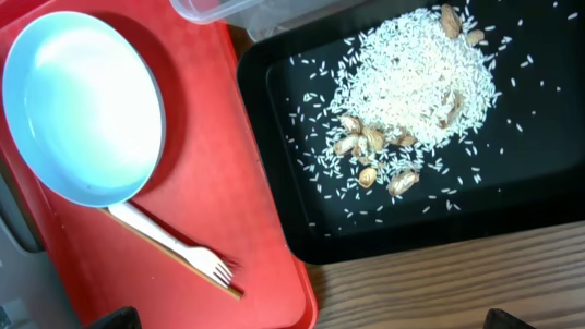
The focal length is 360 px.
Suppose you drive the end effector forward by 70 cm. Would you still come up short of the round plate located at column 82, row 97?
nope

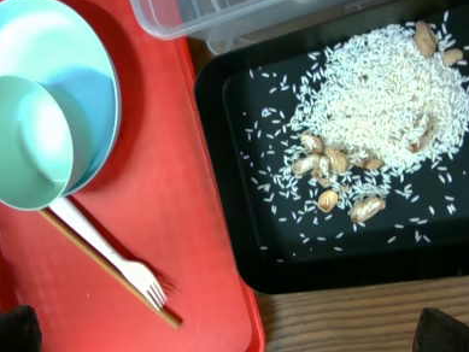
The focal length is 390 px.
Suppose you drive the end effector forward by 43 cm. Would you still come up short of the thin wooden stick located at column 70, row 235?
nope

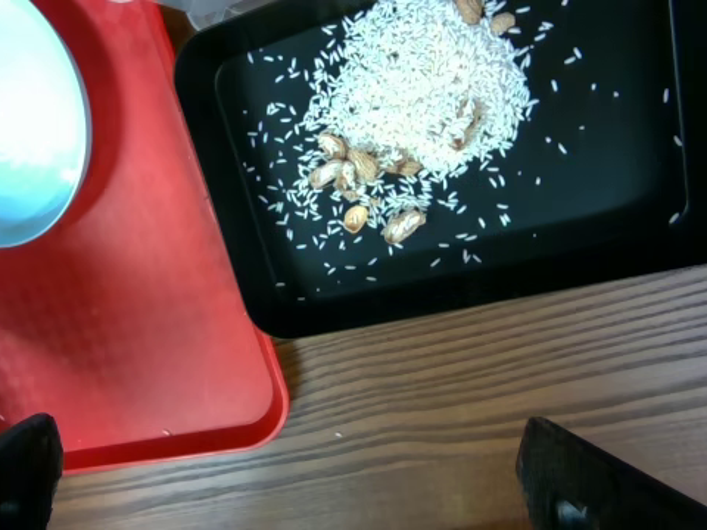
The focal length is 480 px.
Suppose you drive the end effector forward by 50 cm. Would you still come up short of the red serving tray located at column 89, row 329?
nope

